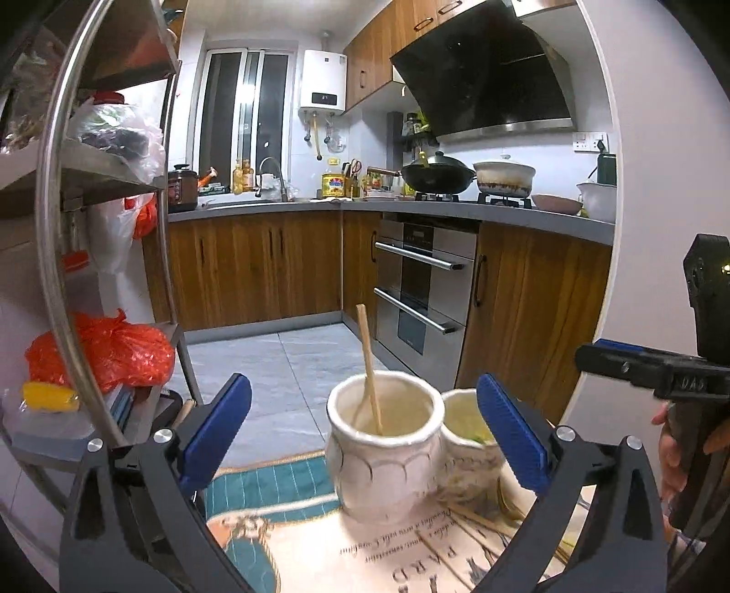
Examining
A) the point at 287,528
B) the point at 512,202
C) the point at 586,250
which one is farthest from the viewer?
the point at 512,202

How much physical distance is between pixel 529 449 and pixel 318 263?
5.434ft

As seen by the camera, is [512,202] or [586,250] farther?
[512,202]

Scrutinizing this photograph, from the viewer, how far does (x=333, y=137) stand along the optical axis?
75.87 inches

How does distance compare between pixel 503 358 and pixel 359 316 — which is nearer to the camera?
pixel 359 316

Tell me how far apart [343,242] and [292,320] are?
0.580 m

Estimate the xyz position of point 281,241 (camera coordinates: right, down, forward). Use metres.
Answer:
(-0.461, -0.336, 1.533)

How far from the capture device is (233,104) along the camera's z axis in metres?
1.643

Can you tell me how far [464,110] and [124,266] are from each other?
167.7 centimetres

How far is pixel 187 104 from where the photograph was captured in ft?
4.284

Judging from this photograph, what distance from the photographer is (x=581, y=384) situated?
0.383 metres

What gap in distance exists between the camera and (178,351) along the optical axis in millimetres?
729

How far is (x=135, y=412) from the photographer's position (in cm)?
34.3

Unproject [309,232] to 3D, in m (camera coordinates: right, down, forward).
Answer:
(-0.309, -0.394, 1.587)

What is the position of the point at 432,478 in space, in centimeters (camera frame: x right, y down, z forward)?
(5.4, 13.6, 17.8)

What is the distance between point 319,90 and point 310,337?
1.774 m

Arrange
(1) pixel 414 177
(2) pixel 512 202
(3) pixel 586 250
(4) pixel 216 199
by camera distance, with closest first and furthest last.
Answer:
(3) pixel 586 250
(2) pixel 512 202
(1) pixel 414 177
(4) pixel 216 199

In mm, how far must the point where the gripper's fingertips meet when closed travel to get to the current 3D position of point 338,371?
1262

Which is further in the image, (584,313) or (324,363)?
(324,363)

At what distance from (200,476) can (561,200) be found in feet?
2.746

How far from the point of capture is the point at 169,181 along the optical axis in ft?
3.975

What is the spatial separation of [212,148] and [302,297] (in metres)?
1.391

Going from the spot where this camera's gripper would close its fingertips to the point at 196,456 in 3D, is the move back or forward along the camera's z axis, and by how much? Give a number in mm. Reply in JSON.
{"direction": "back", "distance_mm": 67}

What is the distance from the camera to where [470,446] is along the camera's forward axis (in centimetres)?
18.7

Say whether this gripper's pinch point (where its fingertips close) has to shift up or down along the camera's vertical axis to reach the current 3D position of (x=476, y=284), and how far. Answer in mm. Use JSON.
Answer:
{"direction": "up", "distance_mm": 77}

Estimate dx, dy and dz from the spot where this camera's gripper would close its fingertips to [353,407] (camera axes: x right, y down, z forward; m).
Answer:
(-0.006, 0.051, 0.082)

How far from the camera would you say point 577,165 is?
0.784 meters
